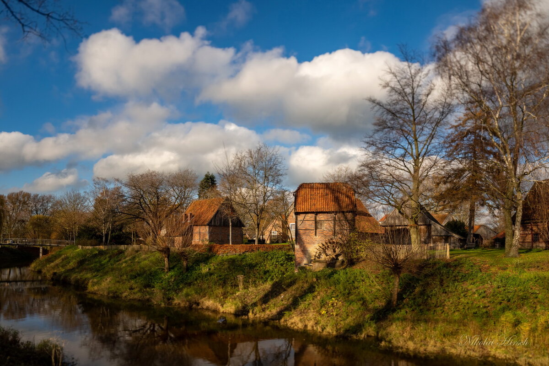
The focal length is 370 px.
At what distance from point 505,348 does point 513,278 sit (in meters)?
4.46

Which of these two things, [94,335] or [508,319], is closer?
[508,319]

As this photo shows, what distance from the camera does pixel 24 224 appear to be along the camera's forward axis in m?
69.0

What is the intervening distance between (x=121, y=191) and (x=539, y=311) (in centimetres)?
4542

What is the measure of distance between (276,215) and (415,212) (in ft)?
55.0

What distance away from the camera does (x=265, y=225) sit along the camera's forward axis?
4925cm

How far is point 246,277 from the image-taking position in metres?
24.5

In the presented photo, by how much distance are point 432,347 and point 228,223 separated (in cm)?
3252

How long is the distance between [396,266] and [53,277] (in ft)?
114

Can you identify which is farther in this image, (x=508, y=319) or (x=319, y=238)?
(x=319, y=238)

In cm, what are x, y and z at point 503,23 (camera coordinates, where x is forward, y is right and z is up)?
(1745, 1073, 749)

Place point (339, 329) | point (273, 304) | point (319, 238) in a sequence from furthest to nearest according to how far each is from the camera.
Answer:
1. point (319, 238)
2. point (273, 304)
3. point (339, 329)

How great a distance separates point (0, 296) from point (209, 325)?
740 inches

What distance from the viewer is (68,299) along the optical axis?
26.0 meters

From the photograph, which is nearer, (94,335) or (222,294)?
(94,335)

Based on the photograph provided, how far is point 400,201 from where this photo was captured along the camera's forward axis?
2323cm

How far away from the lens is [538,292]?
15039 mm

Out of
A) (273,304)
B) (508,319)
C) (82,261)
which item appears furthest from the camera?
(82,261)

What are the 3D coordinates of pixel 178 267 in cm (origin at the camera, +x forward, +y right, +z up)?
(2830, -732, -641)

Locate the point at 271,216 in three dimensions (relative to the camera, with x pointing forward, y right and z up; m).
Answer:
(39.00, -0.36, -3.47)

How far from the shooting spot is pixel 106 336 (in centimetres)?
1638

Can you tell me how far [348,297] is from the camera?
18.6 meters

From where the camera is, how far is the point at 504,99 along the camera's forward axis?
18031mm
